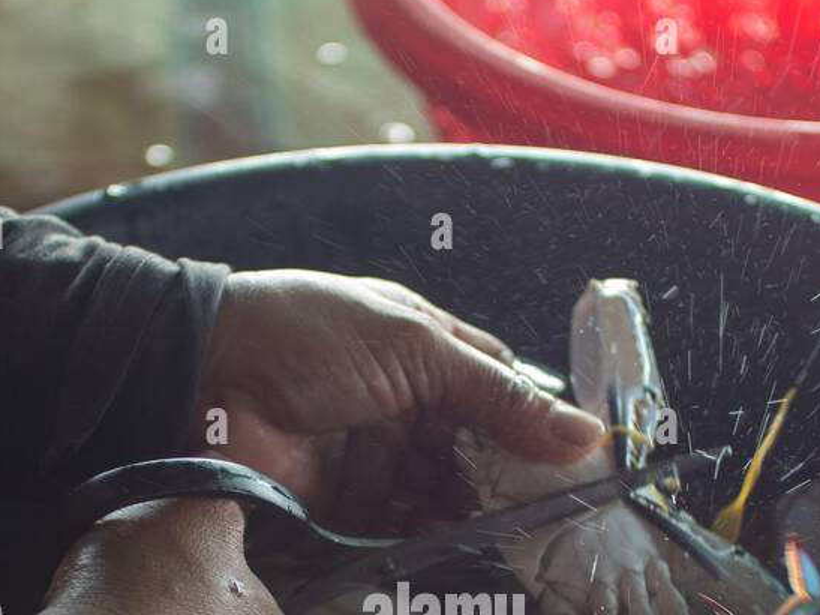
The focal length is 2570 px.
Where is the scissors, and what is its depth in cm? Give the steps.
Pixel: (345, 551)
Opposite edges: (65, 522), (718, 464)
Apparent size = √((718 - 65)² + (522 - 464)²) = 656 px
Physical size ≈ 20.4 cm
Distance from the camera = focal length × physical size / apparent size = 2570 × 20.4 / 656 = 79.9 cm
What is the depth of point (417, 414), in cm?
82.1
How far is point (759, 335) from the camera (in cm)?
86.9
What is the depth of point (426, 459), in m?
0.835
